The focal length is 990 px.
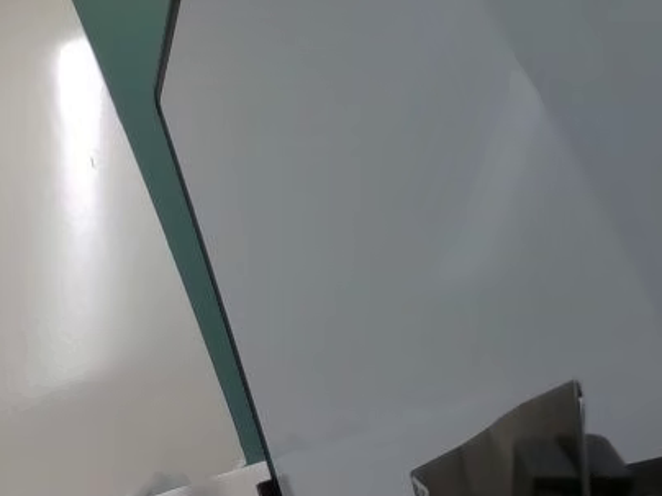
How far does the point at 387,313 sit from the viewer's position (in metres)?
0.564

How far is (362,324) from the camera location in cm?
60.5

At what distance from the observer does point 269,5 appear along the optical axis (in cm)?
62.1

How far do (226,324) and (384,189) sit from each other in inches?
17.32

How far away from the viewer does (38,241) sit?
136.5 cm

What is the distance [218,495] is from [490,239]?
2.416 feet

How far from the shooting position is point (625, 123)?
1.105ft

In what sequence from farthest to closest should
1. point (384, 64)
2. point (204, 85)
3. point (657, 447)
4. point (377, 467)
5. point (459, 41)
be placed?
point (204, 85), point (377, 467), point (384, 64), point (459, 41), point (657, 447)

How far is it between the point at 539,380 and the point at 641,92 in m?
0.145

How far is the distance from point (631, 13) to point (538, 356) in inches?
6.14

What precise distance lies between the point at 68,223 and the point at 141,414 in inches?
12.00

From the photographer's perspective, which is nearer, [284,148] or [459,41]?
[459,41]

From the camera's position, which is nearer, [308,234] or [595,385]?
[595,385]

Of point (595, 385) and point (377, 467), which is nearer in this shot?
point (595, 385)

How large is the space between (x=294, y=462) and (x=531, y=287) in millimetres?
466

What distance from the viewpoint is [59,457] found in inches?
47.94

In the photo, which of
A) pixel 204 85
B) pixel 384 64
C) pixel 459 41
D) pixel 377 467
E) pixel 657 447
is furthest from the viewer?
pixel 204 85

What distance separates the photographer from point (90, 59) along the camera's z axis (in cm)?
153.6

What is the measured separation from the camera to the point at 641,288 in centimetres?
34.8

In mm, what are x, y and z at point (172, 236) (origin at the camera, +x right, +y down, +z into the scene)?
(-226, -16, 1417)

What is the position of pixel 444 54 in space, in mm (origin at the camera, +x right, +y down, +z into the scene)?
(49, -84, 437)

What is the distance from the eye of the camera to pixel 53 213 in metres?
1.392

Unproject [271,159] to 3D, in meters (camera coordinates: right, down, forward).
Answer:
(-0.041, -0.061, 0.690)
